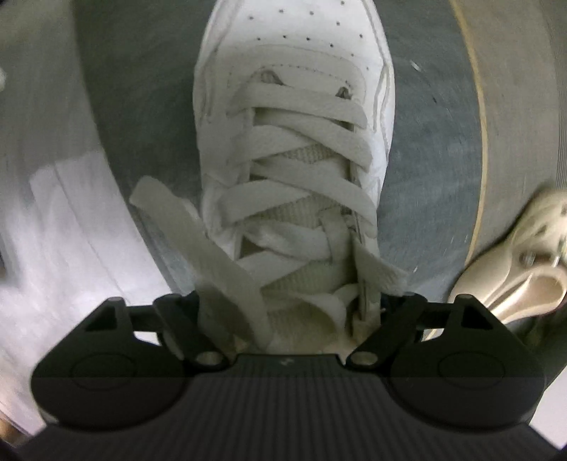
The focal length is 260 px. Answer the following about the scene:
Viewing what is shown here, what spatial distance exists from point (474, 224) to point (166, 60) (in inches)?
12.16

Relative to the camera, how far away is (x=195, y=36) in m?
0.131

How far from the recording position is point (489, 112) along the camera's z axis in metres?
0.178

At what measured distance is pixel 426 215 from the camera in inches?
8.36

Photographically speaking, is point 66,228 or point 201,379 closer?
point 201,379

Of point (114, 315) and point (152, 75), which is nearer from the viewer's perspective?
point (114, 315)

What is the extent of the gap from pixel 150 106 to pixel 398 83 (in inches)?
6.88

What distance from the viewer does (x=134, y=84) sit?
0.136 meters

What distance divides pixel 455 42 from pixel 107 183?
30.1 centimetres

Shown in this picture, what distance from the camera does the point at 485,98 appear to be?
17.2 cm

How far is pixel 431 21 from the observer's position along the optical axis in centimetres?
14.1

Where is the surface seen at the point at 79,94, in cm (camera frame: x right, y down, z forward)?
(-15.1, -9.3, 13.0)

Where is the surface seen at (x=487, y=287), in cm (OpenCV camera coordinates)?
(21.2, 6.9, 21.4)

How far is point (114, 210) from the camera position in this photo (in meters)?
0.172

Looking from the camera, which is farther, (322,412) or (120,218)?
(120,218)

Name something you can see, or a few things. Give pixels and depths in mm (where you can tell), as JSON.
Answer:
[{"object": "white laced sneaker", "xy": [294, 117]}, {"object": "grey mat", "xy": [432, 170], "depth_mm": 195}]

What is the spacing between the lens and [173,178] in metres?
0.170

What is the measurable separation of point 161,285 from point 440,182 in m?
0.261
